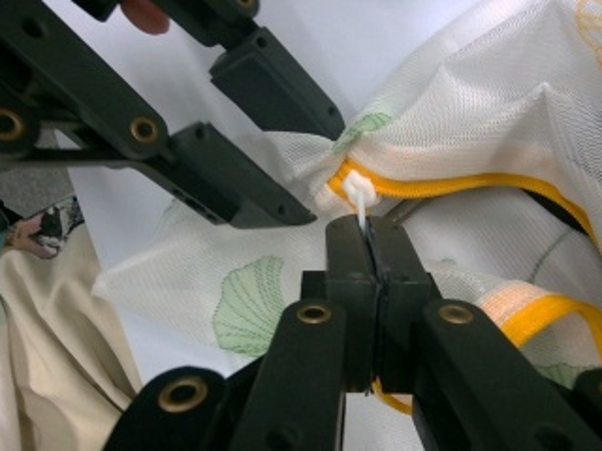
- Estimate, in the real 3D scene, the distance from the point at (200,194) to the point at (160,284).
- Around 4.3 centimeters.
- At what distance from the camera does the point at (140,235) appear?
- Around 16.8 centimeters.
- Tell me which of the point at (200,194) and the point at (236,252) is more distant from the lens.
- The point at (236,252).
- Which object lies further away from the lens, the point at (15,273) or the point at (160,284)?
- The point at (15,273).
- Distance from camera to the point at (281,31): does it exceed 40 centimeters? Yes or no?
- No.
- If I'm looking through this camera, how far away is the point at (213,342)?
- Around 13.6 centimeters.
